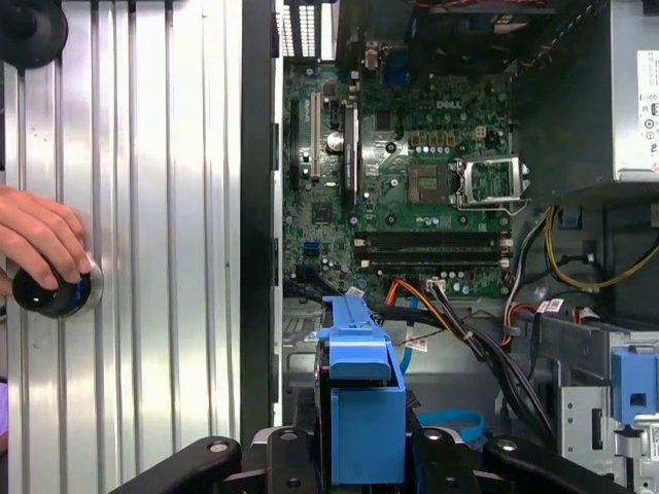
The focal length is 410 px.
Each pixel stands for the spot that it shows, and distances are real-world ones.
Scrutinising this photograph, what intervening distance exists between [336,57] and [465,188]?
18.8cm

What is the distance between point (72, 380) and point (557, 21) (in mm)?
572

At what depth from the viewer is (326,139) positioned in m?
0.42

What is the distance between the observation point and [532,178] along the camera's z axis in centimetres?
39.4

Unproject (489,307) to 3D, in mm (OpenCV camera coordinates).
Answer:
(169, 58, 424)

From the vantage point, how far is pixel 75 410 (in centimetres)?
42.9

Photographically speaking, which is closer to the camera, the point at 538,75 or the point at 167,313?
the point at 538,75

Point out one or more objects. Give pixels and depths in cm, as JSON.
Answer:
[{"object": "disk", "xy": [360, 402], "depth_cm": 11.5}, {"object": "knob", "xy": [51, 293], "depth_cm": 38.1}, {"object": "ribbed aluminium table", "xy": [166, 258], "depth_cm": 43.5}]

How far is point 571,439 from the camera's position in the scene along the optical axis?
0.909 ft

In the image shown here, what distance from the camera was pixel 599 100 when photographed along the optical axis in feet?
0.97

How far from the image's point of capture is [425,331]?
0.38 m

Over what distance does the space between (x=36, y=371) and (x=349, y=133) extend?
0.41m

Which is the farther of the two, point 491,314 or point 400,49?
point 491,314

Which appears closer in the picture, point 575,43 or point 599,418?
point 599,418

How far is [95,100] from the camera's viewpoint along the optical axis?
0.44m

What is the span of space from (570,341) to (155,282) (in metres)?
0.39

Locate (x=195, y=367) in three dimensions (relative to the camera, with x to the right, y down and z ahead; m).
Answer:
(-0.140, 0.124, 0.433)

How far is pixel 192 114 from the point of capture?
44.0 cm
